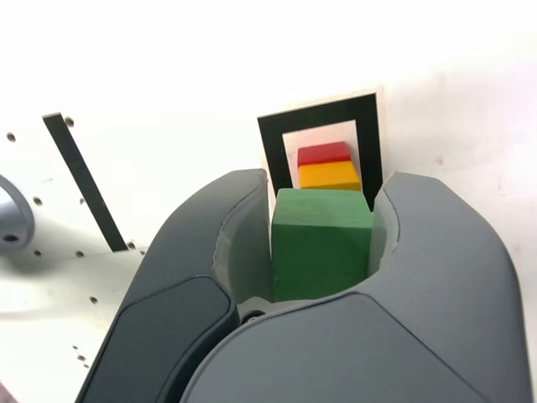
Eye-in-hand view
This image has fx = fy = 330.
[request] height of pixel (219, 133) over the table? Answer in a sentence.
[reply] Relative to the table, the height of pixel (219, 133) is 0.0 centimeters.
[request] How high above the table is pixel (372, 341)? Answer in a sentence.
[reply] Measured up from the table, pixel (372, 341) is at 23.6 centimeters.
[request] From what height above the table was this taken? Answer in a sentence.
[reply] The camera is 27.6 centimeters above the table.
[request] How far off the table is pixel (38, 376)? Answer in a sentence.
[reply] Measured up from the table, pixel (38, 376) is at 0.0 centimeters.
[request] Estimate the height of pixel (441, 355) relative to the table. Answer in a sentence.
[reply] Measured up from the table, pixel (441, 355) is at 23.8 centimeters.
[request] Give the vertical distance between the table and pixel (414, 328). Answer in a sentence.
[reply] Relative to the table, the height of pixel (414, 328) is 23.4 centimeters.
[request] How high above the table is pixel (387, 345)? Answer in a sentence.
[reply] Measured up from the table, pixel (387, 345) is at 23.7 centimeters.
